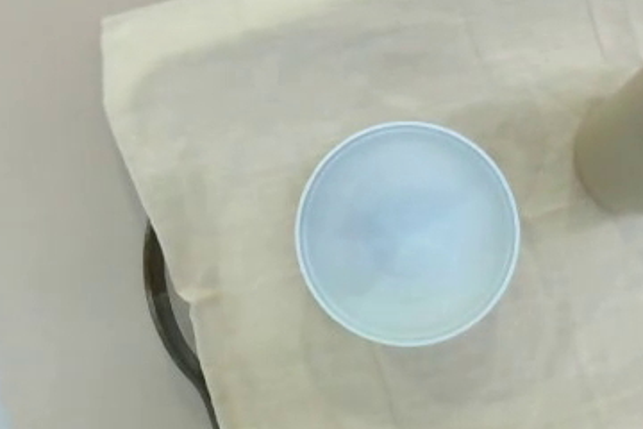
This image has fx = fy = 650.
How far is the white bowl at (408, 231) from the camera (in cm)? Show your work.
True size ≈ 11.9 cm
Edges: (357, 134), (456, 332)
Size in the image = √((456 − 357)² + (332 − 134)²) = 221 px
Depth = focal length × true size ÷ size in the image = 650 × 11.9 ÷ 221 = 35.0 cm
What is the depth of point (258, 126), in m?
0.359
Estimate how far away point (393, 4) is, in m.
0.352
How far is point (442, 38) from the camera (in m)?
0.356
